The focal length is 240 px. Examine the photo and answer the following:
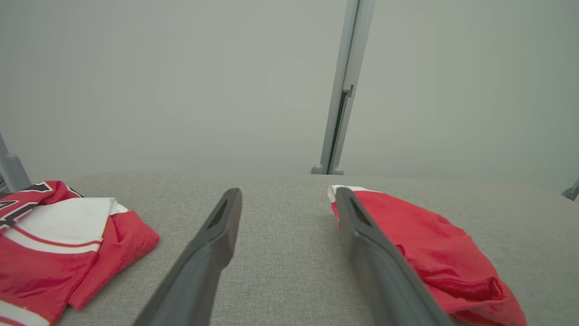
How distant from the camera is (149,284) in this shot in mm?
222

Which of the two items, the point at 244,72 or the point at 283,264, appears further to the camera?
the point at 244,72

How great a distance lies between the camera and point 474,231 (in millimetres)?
340

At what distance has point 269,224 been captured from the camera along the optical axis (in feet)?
1.03

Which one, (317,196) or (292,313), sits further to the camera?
(317,196)

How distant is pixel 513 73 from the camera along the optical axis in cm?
69.9

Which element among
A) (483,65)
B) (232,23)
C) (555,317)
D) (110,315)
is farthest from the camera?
(483,65)

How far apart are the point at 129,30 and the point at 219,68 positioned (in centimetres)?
22.8

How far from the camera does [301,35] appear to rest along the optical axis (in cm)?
64.0

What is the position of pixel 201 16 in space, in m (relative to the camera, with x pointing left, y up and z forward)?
(0.215, 0.361, 0.603)

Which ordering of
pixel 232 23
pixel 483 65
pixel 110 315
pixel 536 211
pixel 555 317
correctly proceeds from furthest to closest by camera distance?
pixel 483 65 → pixel 232 23 → pixel 536 211 → pixel 555 317 → pixel 110 315

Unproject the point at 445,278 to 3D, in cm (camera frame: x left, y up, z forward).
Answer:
(-13.3, -9.8, 19.1)

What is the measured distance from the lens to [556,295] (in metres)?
0.25

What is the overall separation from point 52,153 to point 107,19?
44.2cm

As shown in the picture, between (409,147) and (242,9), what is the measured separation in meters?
0.64

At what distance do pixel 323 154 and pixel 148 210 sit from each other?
1.866 feet

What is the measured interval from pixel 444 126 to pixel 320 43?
18.80 inches

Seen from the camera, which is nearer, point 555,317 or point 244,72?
point 555,317

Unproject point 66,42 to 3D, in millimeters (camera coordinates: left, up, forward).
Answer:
(558, 301, 594)

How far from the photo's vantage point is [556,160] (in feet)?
2.77

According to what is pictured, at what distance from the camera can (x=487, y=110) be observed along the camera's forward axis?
2.449 ft

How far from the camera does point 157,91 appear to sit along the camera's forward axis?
2.183 ft

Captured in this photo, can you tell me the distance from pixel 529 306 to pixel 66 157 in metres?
1.08
